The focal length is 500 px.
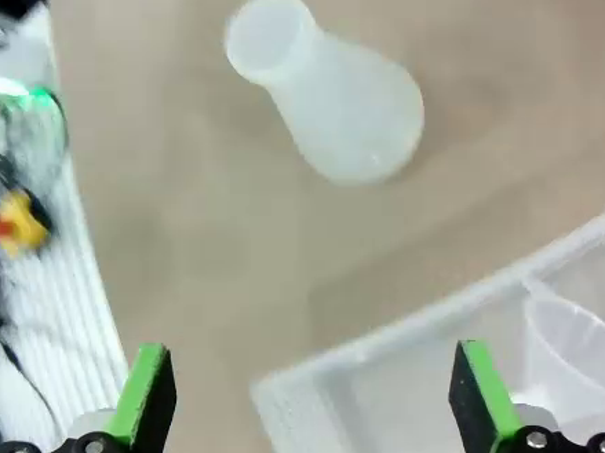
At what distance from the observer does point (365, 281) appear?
1.219 ft

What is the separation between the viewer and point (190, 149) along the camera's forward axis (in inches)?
17.73

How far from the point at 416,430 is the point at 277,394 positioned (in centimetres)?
11.2

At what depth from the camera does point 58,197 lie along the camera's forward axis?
729 millimetres

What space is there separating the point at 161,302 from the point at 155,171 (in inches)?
4.97

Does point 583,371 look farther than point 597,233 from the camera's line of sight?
Yes

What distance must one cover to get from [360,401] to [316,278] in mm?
102

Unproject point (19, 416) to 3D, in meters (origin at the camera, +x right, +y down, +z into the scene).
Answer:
(-0.494, 0.334, 0.728)

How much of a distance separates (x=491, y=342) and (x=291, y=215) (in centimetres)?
18.5

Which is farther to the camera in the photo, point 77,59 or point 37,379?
point 37,379

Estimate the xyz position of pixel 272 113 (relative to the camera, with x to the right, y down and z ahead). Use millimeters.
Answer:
(-26, -97, 418)

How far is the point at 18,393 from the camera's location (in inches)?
28.77

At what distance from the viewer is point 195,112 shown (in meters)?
0.45

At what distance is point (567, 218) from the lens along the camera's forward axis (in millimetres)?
316

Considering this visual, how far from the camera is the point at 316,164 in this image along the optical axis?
14.43 inches

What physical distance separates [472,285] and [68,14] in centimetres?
58.3

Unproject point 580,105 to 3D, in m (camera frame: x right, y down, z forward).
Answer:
(0.203, -0.088, 0.316)

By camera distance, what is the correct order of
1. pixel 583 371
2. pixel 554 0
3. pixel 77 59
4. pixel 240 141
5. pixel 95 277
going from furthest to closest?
pixel 95 277 → pixel 77 59 → pixel 240 141 → pixel 554 0 → pixel 583 371

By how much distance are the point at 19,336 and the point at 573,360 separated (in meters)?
0.80

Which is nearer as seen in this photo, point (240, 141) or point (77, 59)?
point (240, 141)

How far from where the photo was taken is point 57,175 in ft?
2.42

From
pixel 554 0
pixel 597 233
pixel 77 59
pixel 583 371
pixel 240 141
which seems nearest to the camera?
pixel 597 233

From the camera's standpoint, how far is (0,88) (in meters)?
0.72
